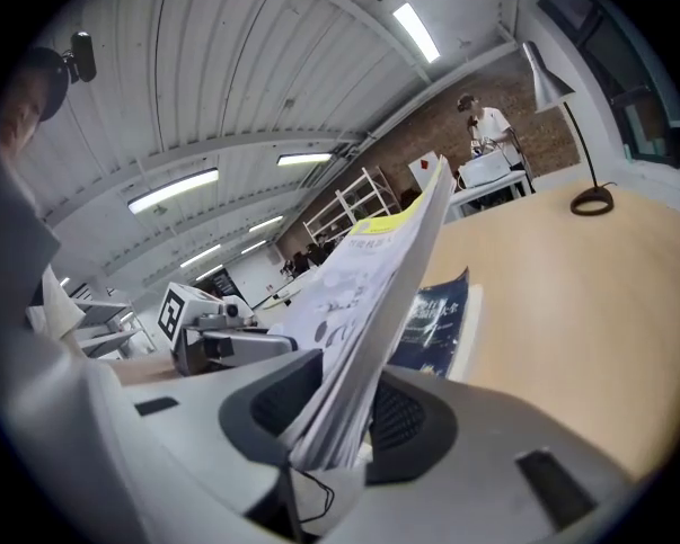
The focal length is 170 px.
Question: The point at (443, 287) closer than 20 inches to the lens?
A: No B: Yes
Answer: B

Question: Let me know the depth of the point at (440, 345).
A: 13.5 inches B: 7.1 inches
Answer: B

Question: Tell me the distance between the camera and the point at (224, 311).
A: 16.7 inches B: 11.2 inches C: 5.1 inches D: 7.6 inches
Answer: D

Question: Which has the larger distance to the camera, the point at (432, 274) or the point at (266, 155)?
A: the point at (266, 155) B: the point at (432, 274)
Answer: A

